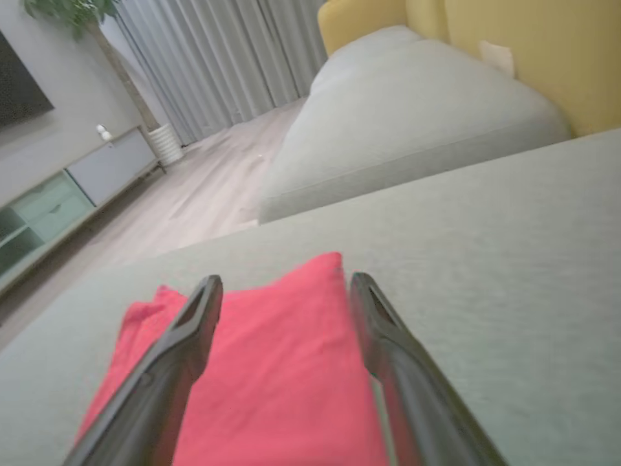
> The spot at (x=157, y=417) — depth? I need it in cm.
5.7 cm
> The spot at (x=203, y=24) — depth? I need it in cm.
337.8 cm
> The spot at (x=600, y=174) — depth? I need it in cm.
28.3 cm
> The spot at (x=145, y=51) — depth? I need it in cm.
356.2 cm
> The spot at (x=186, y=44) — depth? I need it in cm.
349.5 cm
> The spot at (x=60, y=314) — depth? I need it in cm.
44.8 cm
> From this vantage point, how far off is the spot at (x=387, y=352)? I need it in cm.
7.7 cm
